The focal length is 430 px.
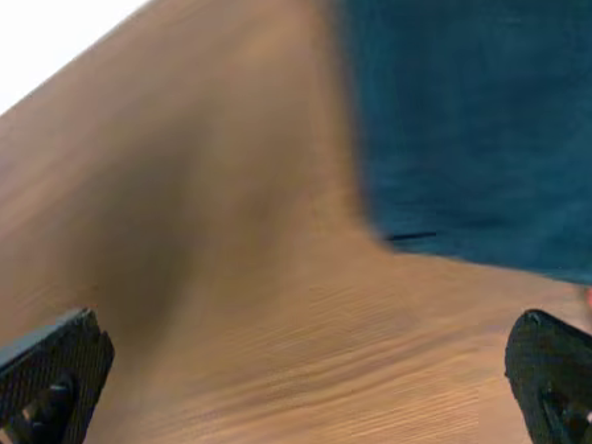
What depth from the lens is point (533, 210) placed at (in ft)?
0.86

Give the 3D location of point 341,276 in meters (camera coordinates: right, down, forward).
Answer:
(0.033, 0.039, 0.307)

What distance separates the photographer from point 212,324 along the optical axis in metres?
0.34

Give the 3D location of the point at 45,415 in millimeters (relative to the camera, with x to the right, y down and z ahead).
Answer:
(-49, 38, 84)

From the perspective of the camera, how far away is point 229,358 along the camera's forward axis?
33.3cm

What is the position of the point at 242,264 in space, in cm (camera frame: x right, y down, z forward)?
(-4.2, 3.4, 34.0)

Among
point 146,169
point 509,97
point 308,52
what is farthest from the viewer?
point 146,169

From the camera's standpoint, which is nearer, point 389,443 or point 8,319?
point 389,443

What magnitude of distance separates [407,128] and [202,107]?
0.18 meters

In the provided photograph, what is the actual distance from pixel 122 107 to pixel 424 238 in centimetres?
30.8

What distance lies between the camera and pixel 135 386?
36.5 cm

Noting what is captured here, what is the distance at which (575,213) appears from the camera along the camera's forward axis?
0.828ft

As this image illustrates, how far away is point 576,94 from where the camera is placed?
0.26m

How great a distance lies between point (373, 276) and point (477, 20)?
0.19m

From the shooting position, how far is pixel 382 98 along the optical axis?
31.2 centimetres

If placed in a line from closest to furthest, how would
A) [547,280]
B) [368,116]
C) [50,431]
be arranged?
[50,431], [547,280], [368,116]

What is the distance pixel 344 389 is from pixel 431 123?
0.19 meters

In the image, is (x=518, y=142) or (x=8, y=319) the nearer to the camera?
(x=518, y=142)

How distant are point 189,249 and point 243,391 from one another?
123 millimetres

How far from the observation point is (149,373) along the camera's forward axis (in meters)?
0.36

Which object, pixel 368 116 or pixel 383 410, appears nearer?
pixel 383 410

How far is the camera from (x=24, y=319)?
0.43m

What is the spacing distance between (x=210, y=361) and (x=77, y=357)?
0.27 m
